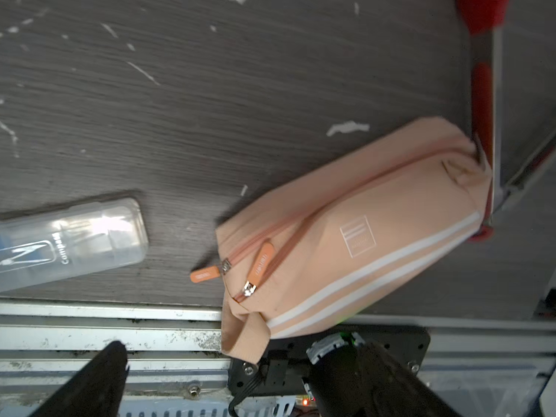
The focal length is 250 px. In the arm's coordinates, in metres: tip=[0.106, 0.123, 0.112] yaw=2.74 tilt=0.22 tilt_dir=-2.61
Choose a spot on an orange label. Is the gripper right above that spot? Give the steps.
Orange label: at (201, 275)
Going straight down, the gripper lands at: (242, 251)
Offset right in the image ≈ -0.030 m
Offset up in the image ≈ -0.022 m
Image right, in the arm's axes = (cos(yaw), sin(yaw)) = (cos(2.74), sin(2.74)) = (-0.920, 0.391)
Image up, in the arm's axes = (-sin(yaw), cos(yaw)) = (-0.391, -0.920)
Move = offset right × image right + offset up × image up = -0.030 × (-0.920, 0.391) + (-0.022) × (-0.391, -0.920) = (0.036, 0.009) m
Goal = tip + move = (0.106, 0.123) + (0.036, 0.009) = (0.142, 0.132) m
Distance to move = √(0.036² + 0.009²) = 0.037 m
Lined up (within 0.02 m)? 0.037 ≥ 0.02, so no
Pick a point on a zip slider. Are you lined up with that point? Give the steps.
Zip slider: at (265, 255)
Going straight down, the gripper lands at: (242, 251)
Offset right in the image ≈ 0.016 m
Offset up in the image ≈ -0.002 m
Image right, in the arm's axes = (cos(yaw), sin(yaw)) = (cos(2.74), sin(2.74)) = (-0.920, 0.391)
Image up, in the arm's axes = (-sin(yaw), cos(yaw)) = (-0.391, -0.920)
Move = offset right × image right + offset up × image up = 0.016 × (-0.920, 0.391) + (-0.002) × (-0.391, -0.920) = (-0.014, 0.008) m
Goal = tip + move = (0.106, 0.123) + (-0.014, 0.008) = (0.092, 0.131) m
Distance to move = √((-0.014)² + 0.008²) = 0.016 m
Lined up (within 0.02 m)? 0.016 < 0.02, so yes
